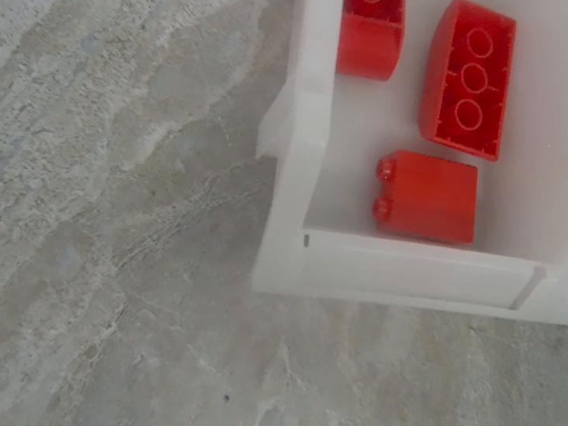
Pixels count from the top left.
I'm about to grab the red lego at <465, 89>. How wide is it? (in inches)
Around 1.4 inches.

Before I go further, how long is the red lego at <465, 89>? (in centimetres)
Around 6.2 centimetres.

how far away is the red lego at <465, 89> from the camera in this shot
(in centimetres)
Around 22.9 centimetres.

